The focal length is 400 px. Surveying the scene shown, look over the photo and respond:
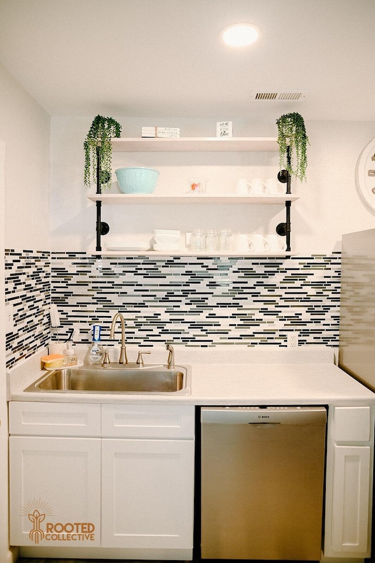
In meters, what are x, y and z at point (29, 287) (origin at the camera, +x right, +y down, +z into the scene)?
(-0.90, 0.03, 2.24)

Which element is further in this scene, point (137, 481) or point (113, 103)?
point (113, 103)

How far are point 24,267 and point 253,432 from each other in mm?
1487

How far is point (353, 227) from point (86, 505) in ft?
7.33

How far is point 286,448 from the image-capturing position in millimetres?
1920

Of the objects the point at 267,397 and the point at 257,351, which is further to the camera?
the point at 257,351

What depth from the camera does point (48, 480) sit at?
1964mm

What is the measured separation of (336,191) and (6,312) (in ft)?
6.86

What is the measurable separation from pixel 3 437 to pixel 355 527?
1.79 meters

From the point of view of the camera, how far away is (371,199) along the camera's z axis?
2553 millimetres

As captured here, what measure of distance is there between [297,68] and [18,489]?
8.12 feet

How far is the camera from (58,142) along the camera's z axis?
100.0 inches

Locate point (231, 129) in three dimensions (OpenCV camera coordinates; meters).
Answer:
(0.26, -0.88, 2.29)

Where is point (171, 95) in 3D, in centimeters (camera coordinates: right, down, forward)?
(-9, -103, 219)

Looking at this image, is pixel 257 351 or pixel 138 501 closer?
pixel 138 501

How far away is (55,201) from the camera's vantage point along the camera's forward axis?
2.55 m

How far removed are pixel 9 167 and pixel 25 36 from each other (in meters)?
0.61

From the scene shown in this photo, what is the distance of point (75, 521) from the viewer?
197 centimetres

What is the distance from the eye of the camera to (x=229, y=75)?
1956 mm

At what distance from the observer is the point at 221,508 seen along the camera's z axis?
6.36 feet

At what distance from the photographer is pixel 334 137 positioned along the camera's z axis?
100 inches
